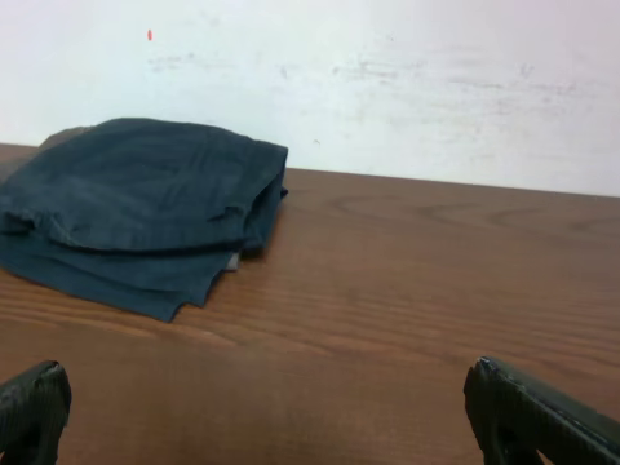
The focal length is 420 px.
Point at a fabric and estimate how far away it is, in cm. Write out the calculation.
Location: (120, 218)
Opposite edges: (12, 174), (265, 244)
Apparent size = √((265 − 12)² + (244 − 174)²) = 263 px
True size ≈ 25.3 cm
Depth = focal length × true size / apparent size = 420 × 25.3 / 263 = 40.4 cm
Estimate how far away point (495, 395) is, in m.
0.084
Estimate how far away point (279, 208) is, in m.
0.510
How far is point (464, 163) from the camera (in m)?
0.595
